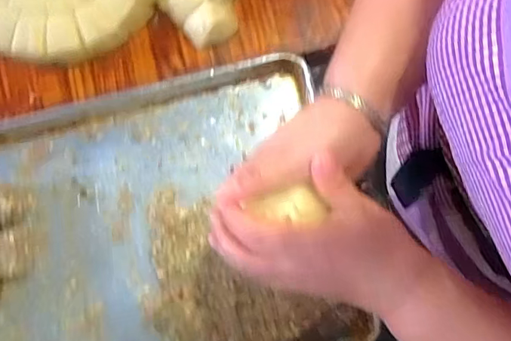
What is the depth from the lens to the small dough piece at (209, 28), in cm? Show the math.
Edge pixels: (181, 26), (238, 26)
Physical span parallel to the image plane ~ 7.8 cm
Span in the image = 238 - 181 = 57 px
Focal length ~ 450 px
Depth = focal length * physical span / span in the image = 450 * 7.8 / 57 = 61.6 cm
